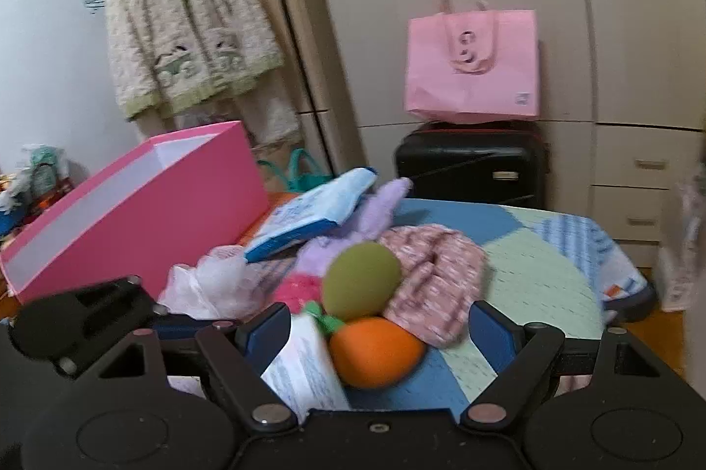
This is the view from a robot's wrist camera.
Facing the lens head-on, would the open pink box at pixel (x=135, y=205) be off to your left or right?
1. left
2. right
2.
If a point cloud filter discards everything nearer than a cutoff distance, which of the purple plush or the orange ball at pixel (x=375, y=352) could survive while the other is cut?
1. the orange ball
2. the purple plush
2.
